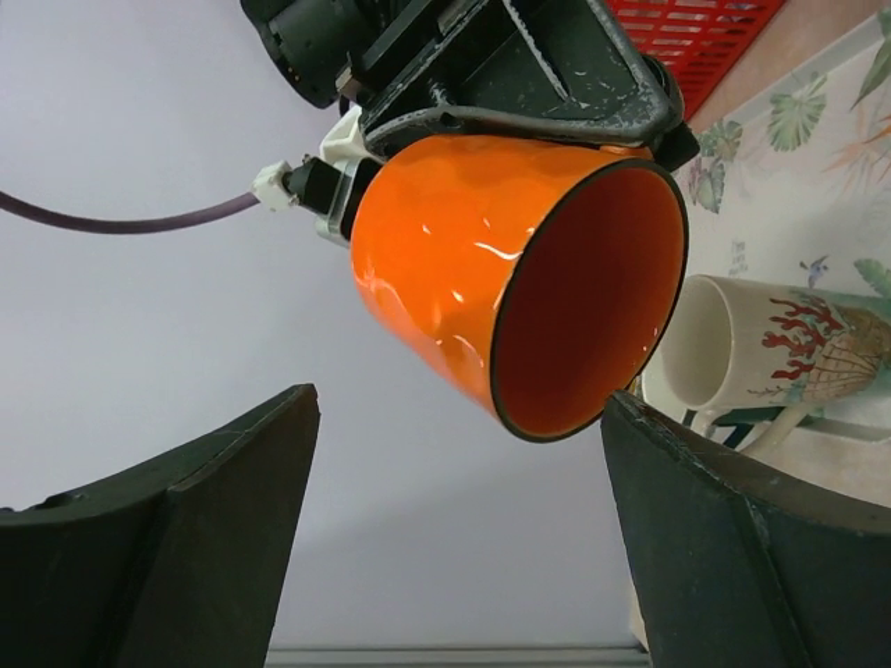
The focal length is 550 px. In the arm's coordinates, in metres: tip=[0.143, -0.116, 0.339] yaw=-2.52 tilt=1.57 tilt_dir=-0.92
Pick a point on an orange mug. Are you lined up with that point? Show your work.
Orange mug: pixel (524, 260)
Spot straight below the gripper: (479, 405)
Gap right in the picture ≈ 0.036 m
Gap up in the picture ≈ 0.020 m
Picture right, in the arm's axes = (cos(yaw), sin(yaw)) = (cos(-2.52), sin(-2.52)) = (-0.813, -0.582)
Picture up, in the arm's axes = (-sin(yaw), cos(yaw)) = (0.582, -0.813)
Move = gap right × picture right + gap up × picture up = 0.036 × (-0.813, -0.582) + 0.020 × (0.582, -0.813) = (-0.018, -0.037) m
New position = tip + move = (0.143, -0.116) + (-0.018, -0.037) = (0.125, -0.153) m
Distance to move = √((-0.018)² + (-0.037)²) = 0.041 m
Lined up (within 0.02 m)? 0.041 ≥ 0.02, so no
